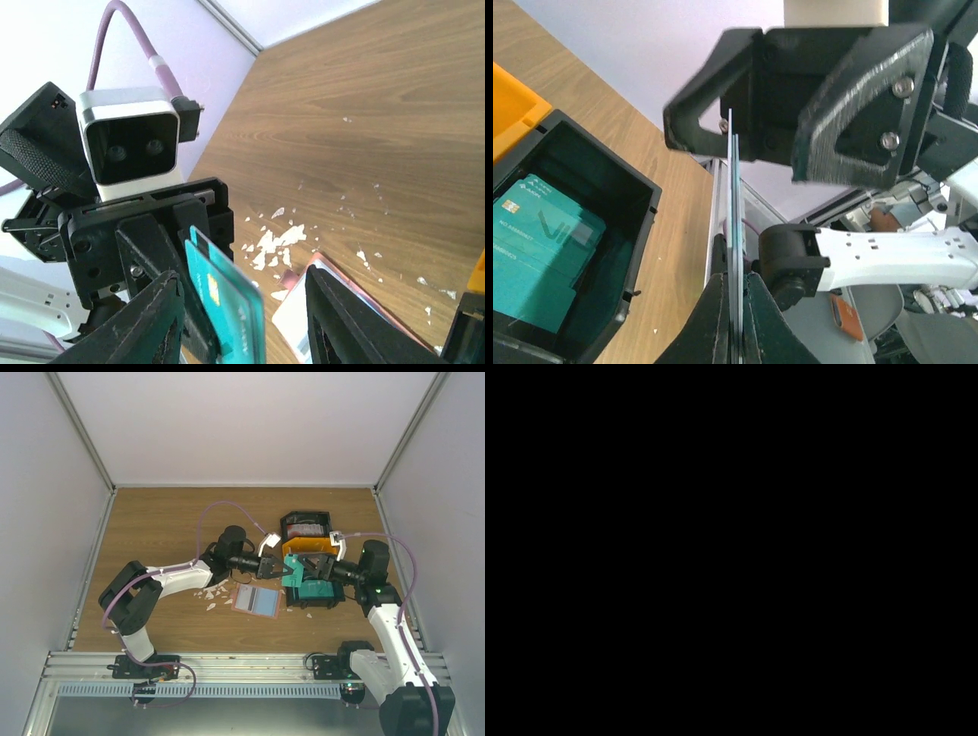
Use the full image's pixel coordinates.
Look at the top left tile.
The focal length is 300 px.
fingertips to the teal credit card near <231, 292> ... 0.6 cm
